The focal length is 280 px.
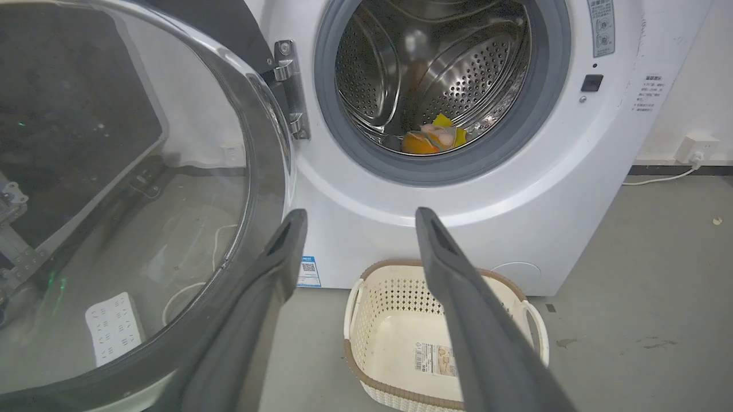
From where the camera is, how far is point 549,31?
0.330 m

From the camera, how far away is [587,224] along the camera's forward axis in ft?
1.578

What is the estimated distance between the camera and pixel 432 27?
657 mm

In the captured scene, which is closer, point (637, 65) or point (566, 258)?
point (637, 65)

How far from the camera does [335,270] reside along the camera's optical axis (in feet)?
2.061

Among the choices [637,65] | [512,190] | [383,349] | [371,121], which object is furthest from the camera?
[371,121]

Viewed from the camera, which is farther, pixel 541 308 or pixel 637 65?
pixel 541 308

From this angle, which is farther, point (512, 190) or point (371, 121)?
point (371, 121)

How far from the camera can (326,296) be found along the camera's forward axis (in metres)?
0.691

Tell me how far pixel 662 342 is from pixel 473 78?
27.89 inches

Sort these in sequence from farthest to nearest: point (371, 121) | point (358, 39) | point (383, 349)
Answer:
point (371, 121) → point (358, 39) → point (383, 349)

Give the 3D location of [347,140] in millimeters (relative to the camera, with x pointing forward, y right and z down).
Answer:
(449, -28, -97)

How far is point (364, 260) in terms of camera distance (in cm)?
59.7

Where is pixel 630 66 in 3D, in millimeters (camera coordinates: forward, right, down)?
(336, 340, -172)

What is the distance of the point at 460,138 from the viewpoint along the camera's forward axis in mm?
654

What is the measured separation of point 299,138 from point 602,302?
2.487 feet

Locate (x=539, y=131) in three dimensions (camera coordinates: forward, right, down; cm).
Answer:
(41.5, 26.4, -10.5)

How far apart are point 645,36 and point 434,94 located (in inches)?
18.68

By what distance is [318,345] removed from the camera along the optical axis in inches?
23.47

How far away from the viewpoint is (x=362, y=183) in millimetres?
501

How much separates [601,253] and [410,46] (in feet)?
2.459

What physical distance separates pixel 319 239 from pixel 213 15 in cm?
40.9

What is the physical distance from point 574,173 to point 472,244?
0.671 ft
